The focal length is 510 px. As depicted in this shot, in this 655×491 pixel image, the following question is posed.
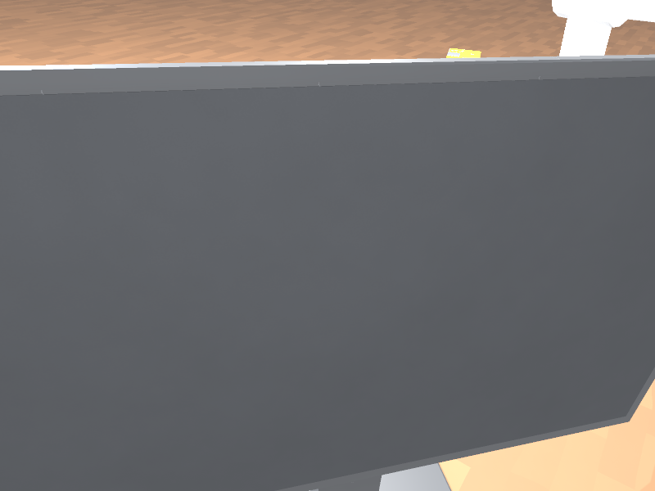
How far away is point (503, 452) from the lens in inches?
21.26

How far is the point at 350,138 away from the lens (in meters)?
0.236

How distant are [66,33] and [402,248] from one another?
7.200ft

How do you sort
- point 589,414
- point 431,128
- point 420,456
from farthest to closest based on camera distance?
point 589,414 > point 420,456 > point 431,128

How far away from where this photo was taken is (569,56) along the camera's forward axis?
24.7 centimetres

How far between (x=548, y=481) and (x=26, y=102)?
1.810ft

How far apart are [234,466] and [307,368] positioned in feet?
0.332

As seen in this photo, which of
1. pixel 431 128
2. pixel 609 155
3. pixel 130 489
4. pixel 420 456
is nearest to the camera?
pixel 431 128

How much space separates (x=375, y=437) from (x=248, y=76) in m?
0.279

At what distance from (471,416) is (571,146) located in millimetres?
224

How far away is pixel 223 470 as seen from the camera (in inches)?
13.94

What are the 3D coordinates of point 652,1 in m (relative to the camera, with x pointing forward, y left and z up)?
(0.883, -0.566, 0.425)

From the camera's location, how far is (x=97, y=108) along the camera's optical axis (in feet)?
0.662

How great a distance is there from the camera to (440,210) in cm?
27.3

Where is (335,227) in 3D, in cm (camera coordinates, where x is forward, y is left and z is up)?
(26.2, -0.4, 0.9)

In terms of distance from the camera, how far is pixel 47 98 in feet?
0.641

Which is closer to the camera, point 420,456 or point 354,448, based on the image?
point 354,448

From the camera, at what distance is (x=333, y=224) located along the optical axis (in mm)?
261

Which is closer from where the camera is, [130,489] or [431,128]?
[431,128]

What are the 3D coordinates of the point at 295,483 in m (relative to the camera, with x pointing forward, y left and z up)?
(0.385, 0.024, -0.181)

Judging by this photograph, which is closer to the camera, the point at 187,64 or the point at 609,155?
the point at 187,64

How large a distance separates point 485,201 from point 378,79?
9.6 centimetres

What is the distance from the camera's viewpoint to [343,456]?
38.1cm
